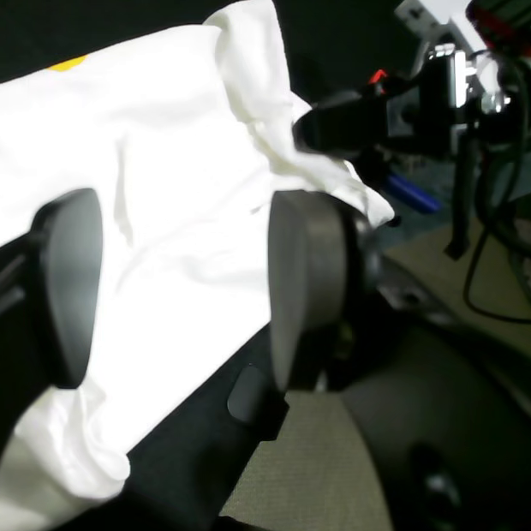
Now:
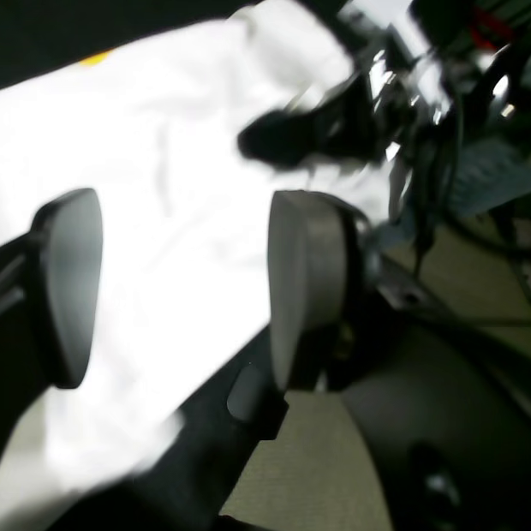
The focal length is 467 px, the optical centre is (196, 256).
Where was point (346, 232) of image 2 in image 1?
on the gripper
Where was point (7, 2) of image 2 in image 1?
[7, 1]
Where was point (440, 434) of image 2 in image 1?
on the gripper
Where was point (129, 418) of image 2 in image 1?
[129, 419]
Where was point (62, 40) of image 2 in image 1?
[62, 39]
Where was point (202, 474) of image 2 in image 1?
[201, 475]
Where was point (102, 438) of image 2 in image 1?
[101, 439]
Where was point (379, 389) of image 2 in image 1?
on the gripper
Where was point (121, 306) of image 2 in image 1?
[120, 306]
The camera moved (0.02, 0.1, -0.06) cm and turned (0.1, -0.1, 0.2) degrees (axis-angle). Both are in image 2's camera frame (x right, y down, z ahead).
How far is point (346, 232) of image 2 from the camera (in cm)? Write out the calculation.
Match in image 1: it moves with the camera, so can't triangulate
Depth ~ 8.4 cm
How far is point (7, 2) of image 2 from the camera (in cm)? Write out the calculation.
Match in image 1: (7, 1)
Lens distortion: small
With the camera's turn undone = (7, 1) rotated by (-0.1, 0.1, -0.2) degrees = (7, 3)
Shift in y = 3 - 2 = 1 px, too small to triangulate
Depth ~ 27.2 cm
